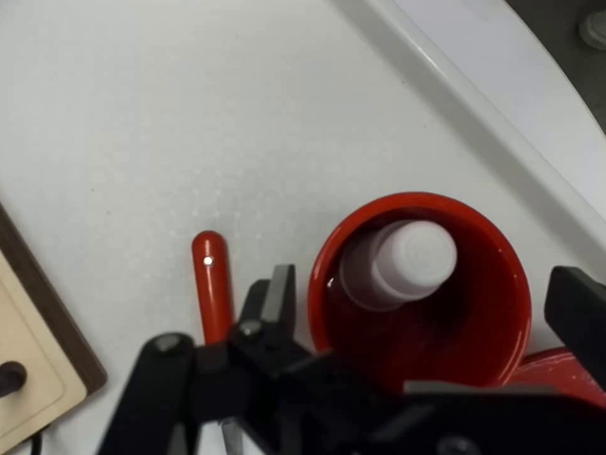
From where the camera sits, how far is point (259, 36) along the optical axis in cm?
28.4

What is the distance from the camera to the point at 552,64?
0.936 ft

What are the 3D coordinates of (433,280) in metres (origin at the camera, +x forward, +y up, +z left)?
(0.189, -0.022, -0.054)

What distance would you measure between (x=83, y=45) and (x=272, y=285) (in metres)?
0.23

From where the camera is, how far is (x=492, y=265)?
187mm

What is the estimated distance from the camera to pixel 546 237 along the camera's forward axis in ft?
0.88

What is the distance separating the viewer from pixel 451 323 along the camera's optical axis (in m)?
0.23

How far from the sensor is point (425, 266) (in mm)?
189

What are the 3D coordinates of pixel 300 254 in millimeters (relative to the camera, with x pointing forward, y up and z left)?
(271, -16, 1)

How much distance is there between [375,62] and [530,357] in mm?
193

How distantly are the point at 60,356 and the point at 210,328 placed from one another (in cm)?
7.2

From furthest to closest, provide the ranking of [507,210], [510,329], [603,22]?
[603,22] → [507,210] → [510,329]

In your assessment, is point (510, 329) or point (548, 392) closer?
point (548, 392)

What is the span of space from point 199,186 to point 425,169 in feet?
0.44

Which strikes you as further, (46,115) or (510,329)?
(46,115)

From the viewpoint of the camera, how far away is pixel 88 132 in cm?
27.6

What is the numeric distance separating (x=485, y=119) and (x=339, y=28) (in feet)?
0.34

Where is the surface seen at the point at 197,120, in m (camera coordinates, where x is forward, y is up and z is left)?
(0.278, 0.063, 0.062)

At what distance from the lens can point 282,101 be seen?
280 mm

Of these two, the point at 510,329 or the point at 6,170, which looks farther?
the point at 6,170

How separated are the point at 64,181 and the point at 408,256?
202mm

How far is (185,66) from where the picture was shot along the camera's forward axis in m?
0.28

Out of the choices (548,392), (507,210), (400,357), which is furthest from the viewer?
(507,210)
